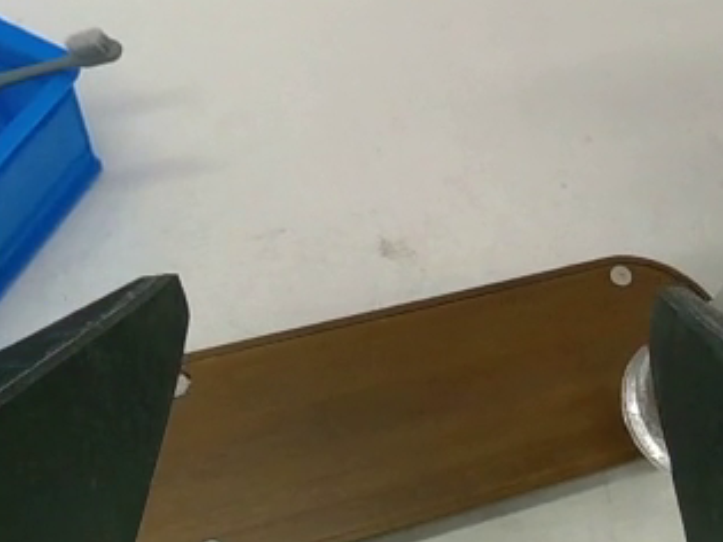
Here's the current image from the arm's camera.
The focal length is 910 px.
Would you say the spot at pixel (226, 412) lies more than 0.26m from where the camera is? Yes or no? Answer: Yes
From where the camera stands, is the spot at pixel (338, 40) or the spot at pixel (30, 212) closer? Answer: Closer: the spot at pixel (30, 212)
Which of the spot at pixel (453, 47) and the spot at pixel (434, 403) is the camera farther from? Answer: the spot at pixel (453, 47)
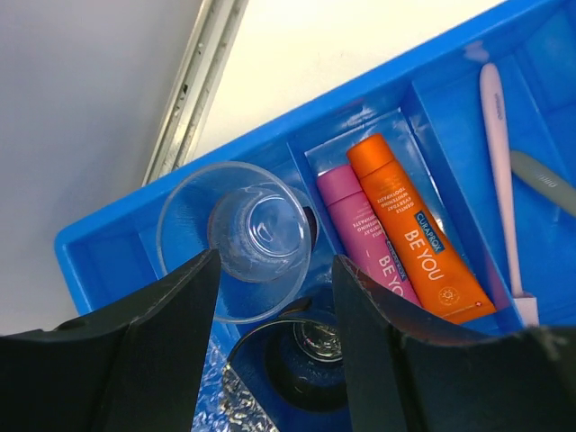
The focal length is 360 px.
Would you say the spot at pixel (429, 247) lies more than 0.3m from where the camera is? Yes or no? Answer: No
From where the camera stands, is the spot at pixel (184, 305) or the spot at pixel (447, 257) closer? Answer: Closer: the spot at pixel (184, 305)
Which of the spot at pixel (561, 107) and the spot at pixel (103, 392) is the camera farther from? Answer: the spot at pixel (561, 107)
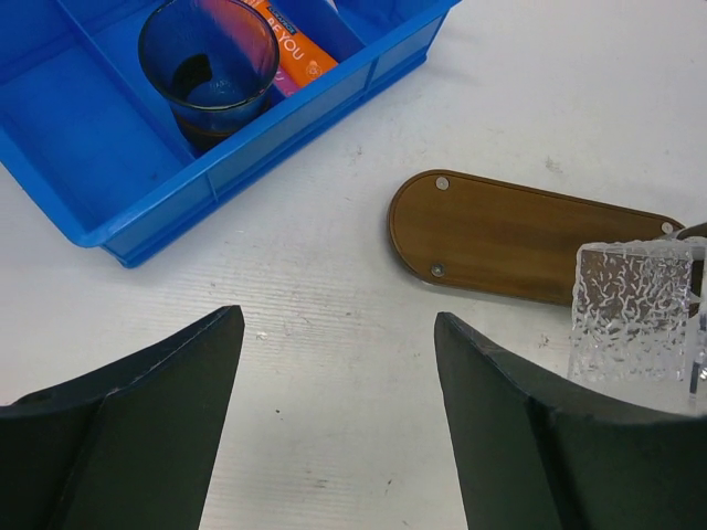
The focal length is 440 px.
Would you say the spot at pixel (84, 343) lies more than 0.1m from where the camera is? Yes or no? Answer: Yes
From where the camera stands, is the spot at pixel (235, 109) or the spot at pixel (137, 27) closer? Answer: Closer: the spot at pixel (235, 109)
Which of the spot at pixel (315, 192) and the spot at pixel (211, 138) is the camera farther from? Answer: the spot at pixel (315, 192)
